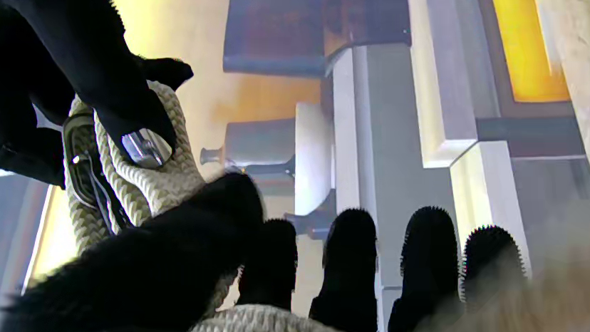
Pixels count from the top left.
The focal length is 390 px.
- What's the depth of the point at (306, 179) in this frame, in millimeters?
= 456
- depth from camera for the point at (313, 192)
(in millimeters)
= 448
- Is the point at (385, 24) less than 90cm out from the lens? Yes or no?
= yes
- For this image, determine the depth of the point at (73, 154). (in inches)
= 6.4
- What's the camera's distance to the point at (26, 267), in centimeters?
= 47.3
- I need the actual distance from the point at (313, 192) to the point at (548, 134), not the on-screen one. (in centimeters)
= 28.2
